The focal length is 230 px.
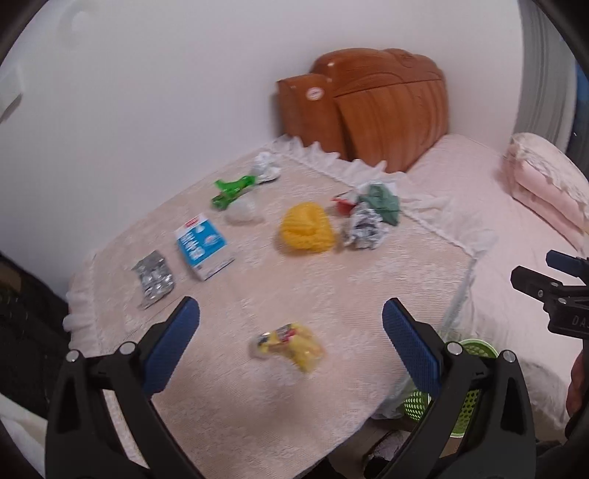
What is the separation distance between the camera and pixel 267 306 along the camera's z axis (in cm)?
28.8

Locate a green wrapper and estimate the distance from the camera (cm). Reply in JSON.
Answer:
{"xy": [233, 189], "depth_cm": 43.5}

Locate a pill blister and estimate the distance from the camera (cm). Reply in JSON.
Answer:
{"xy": [152, 276], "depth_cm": 34.1}

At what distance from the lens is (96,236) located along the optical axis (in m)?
0.411

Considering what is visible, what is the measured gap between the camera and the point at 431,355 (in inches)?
2.41

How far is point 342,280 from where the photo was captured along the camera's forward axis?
11.65 inches

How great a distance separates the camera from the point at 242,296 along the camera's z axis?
305mm

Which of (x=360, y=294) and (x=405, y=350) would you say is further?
(x=360, y=294)

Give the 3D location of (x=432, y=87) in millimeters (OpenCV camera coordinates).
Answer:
(835, -898, 907)

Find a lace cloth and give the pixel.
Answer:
[331,295]

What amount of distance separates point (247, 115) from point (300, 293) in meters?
0.493

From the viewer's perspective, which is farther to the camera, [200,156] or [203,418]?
[200,156]

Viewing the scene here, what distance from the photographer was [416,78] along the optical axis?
795mm

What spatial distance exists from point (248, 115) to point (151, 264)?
449 millimetres

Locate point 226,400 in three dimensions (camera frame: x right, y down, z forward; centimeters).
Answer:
(-7.4, 18.5, 20.7)

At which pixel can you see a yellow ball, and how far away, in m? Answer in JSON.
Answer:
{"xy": [307, 228], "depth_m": 0.308}

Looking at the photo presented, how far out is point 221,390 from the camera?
0.216m

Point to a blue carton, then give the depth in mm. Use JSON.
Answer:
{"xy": [202, 244], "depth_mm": 328}

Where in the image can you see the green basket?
(475, 348)

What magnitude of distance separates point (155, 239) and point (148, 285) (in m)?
0.123

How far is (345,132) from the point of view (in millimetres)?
615

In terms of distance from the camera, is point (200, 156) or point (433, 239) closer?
point (433, 239)

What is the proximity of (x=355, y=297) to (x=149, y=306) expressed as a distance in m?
0.318
